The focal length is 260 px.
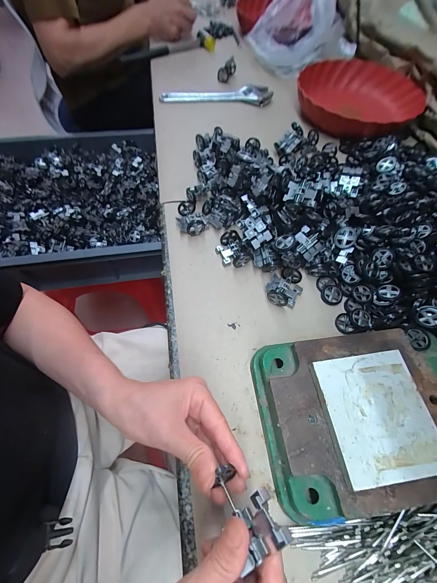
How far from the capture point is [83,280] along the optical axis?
0.608 m

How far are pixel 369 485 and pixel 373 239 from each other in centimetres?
29.7

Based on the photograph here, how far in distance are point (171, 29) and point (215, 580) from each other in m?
1.046

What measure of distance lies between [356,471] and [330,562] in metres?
0.089

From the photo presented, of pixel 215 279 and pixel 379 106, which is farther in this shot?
pixel 379 106

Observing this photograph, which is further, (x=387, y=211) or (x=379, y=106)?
(x=379, y=106)

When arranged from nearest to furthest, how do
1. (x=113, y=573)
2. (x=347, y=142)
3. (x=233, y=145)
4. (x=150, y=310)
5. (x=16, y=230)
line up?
1. (x=113, y=573)
2. (x=233, y=145)
3. (x=347, y=142)
4. (x=16, y=230)
5. (x=150, y=310)

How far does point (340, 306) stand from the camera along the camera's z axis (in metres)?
0.348

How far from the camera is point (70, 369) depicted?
25.9cm

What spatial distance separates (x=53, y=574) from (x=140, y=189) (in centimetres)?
68.3

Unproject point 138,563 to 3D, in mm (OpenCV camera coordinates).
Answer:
(-108, 370, 330)

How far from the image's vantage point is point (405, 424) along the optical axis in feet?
0.762

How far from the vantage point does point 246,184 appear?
416 millimetres

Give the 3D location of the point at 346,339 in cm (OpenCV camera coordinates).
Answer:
(13.8, 5.4, 28.3)

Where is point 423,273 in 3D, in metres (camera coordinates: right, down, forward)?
(0.253, -0.020, 0.329)

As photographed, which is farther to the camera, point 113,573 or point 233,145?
point 233,145

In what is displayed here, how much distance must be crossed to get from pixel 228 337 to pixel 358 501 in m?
0.193

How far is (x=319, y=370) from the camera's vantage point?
0.832 feet

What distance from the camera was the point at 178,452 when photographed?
7.64 inches

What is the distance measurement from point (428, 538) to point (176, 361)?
28.4 cm

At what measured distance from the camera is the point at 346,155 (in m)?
0.510

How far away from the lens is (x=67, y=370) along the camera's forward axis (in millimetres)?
260

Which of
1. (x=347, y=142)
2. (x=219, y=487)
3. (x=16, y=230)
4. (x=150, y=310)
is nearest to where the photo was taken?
(x=219, y=487)
